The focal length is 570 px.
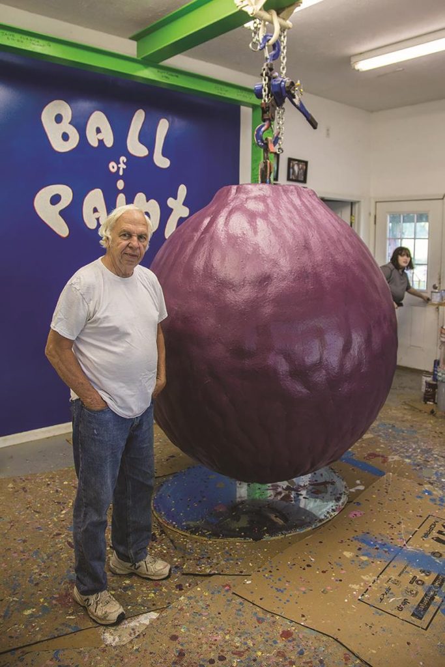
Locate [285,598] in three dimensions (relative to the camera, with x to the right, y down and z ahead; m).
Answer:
(0.21, 0.86, 1.87)

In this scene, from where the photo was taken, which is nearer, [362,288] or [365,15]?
[362,288]

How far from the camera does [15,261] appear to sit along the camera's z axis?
350cm

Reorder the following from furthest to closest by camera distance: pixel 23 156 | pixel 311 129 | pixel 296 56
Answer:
pixel 311 129
pixel 296 56
pixel 23 156

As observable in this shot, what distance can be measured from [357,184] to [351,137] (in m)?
0.47

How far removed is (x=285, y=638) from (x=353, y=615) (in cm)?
24

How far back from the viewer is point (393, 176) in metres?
5.85

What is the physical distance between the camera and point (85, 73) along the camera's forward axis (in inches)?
142

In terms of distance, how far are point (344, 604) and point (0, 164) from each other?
9.66ft

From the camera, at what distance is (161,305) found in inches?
76.2

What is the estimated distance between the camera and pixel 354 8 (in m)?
3.39

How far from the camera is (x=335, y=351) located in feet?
6.01

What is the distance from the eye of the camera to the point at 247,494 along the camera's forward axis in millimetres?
2652

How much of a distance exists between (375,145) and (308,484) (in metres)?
4.35

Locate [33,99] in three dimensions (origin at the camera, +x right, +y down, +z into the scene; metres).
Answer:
(-1.13, -1.41, 3.43)

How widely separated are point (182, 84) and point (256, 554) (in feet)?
10.2

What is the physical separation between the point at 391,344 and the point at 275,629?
101 cm

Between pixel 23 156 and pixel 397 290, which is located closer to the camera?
pixel 23 156

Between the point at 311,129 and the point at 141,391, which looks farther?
the point at 311,129

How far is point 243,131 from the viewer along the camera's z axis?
4.64 metres

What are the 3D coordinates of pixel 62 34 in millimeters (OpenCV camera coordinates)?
(-996, -1861, 3551)

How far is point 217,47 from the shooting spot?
4051 mm

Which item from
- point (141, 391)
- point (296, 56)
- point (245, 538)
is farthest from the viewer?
point (296, 56)
